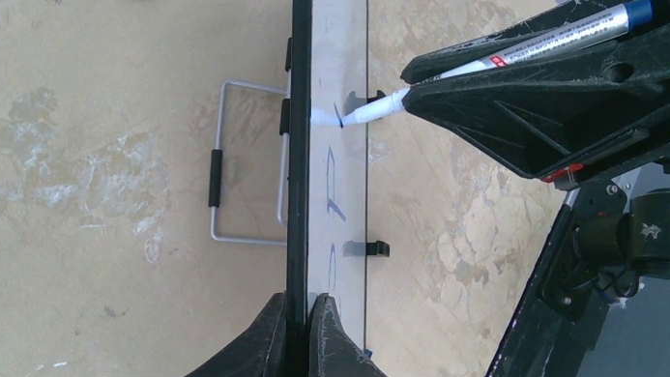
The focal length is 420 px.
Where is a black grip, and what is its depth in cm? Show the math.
Location: (214, 202)
Edge pixels: (213, 206), (217, 149)
Apparent span = sqrt((217 - 213)**2 + (206 - 149)**2) = 57 px
Actual span ~ 5.3 cm
Depth = focal length * actual span / apparent span = 420 * 5.3 / 57 = 39.1 cm
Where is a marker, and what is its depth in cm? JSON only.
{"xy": [615, 21], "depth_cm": 15.9}
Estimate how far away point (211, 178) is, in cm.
38.0
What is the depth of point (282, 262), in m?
0.399
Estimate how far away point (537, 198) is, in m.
0.520
